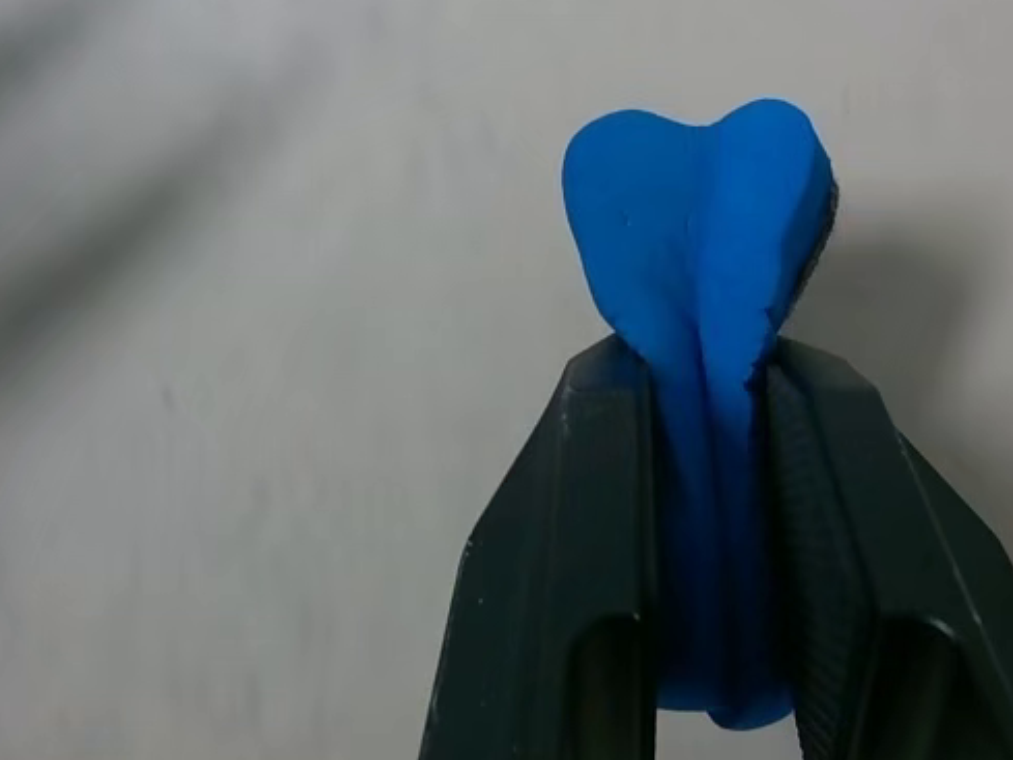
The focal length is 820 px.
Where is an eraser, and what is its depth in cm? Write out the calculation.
Location: (703, 245)
Opposite edges: (694, 125), (740, 728)
Span in pixels = sqrt((740 - 694)**2 + (728 - 125)**2) = 605 px
Physical span ~ 6.6 cm
Depth = focal length * physical span / span in pixels = 820 * 6.6 / 605 = 8.9 cm
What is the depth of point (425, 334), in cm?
14.4
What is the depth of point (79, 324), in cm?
15.7
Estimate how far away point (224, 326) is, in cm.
15.2
